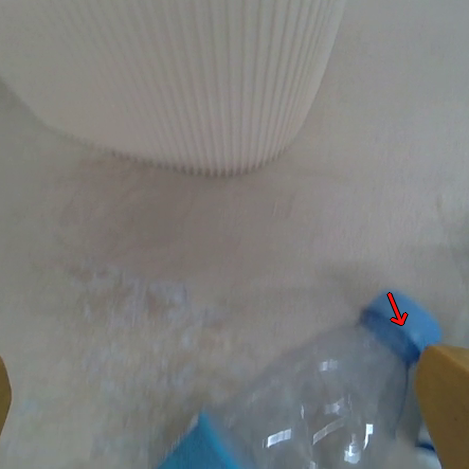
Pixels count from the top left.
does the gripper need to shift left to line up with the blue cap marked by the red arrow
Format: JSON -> {"estimate": false}
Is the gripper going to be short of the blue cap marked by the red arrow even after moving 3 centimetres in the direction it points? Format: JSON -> {"estimate": true}
